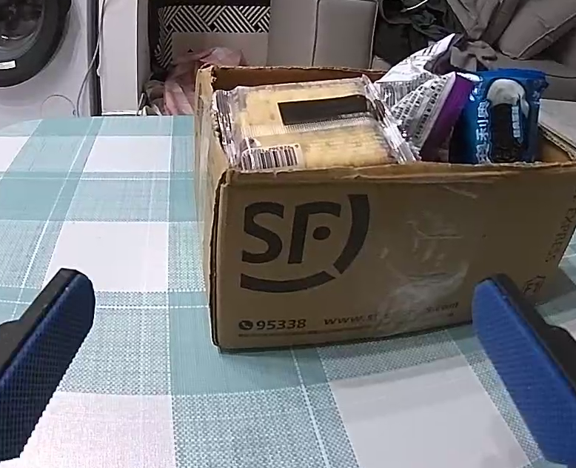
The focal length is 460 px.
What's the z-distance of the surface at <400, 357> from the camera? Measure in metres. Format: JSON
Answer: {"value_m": 0.271}
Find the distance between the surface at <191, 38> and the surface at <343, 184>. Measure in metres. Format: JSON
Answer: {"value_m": 2.436}
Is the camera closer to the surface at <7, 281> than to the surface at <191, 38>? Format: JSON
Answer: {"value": true}
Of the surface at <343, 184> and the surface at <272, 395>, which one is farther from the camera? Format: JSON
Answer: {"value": "surface at <272, 395>"}
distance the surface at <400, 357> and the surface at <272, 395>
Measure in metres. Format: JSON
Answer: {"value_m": 0.082}
